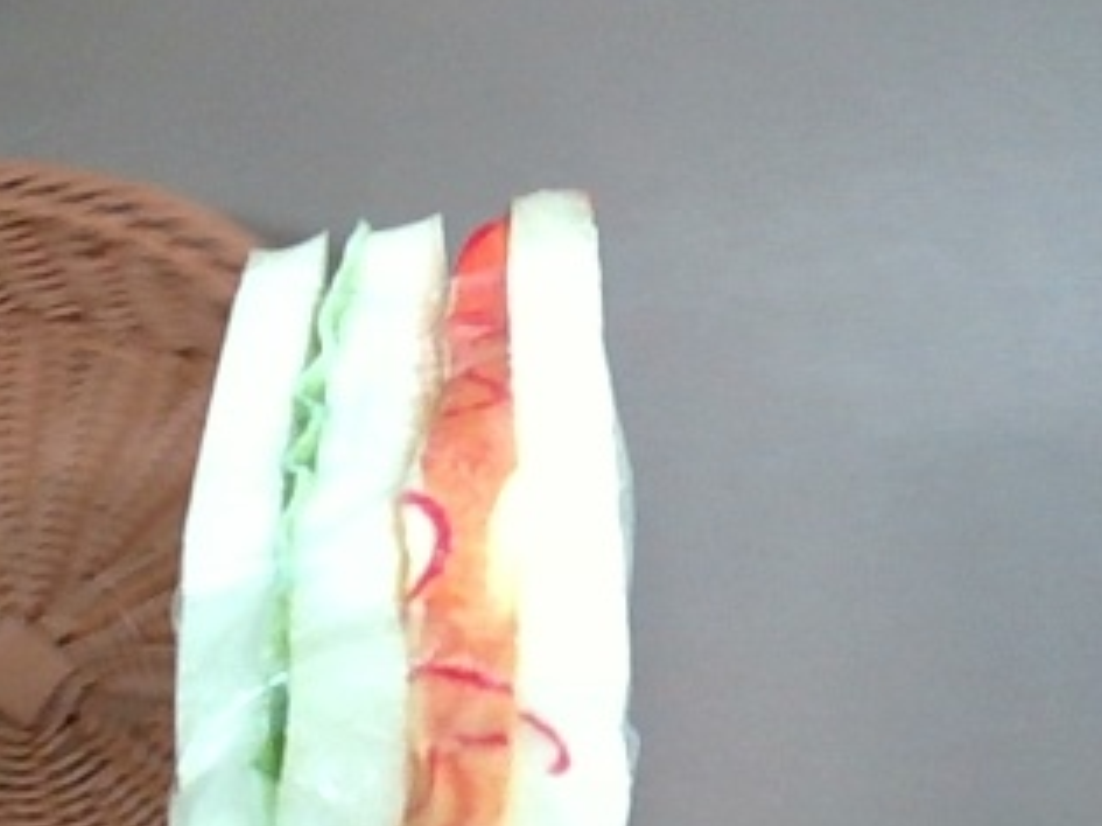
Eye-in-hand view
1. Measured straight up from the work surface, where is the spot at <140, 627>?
It's 0.7 in up.
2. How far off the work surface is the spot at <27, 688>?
It's 0.6 in up.
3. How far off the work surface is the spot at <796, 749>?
It's 0.0 in up.
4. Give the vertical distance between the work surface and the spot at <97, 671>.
Its height is 0.7 in.
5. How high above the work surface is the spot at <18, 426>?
It's 0.6 in up.
